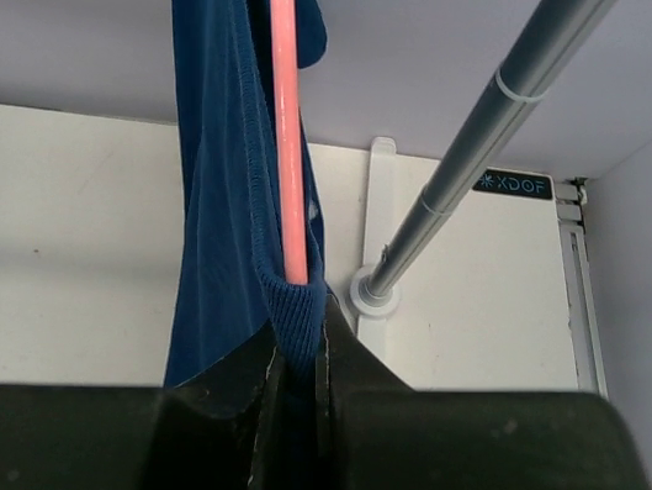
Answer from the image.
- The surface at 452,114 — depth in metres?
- Roughly 0.536 m.
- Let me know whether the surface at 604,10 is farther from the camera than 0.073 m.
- Yes.
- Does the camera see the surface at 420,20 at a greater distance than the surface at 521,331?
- No.
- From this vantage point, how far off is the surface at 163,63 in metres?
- Roughly 0.492 m.
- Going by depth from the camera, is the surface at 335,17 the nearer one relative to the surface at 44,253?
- Yes.
